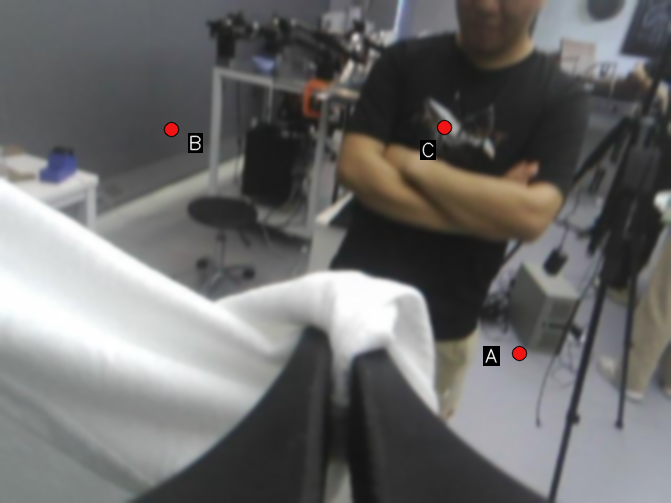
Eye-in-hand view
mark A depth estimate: 248 cm
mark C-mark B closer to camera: Mark C
